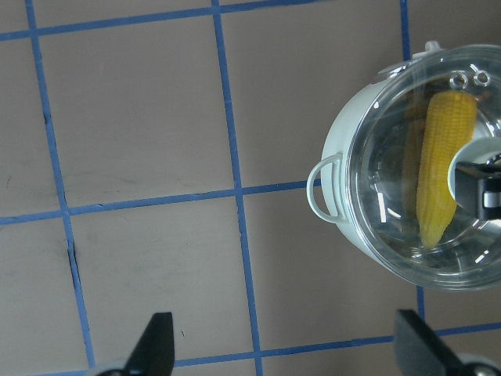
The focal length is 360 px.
Input: how far the pot near (465, 262) from gripper fingers
(in millimeters)
Output: 323
Input: In the gripper's frame, what is the left/right and up/down move toward the corn near (451, 117)? (in millimeters)
Output: 203 to the right, 111 up
Input: How deep is the corn near (451, 117) relative to the fingertips, in the gripper's pointing direction? (in millimeters)
Output: 244
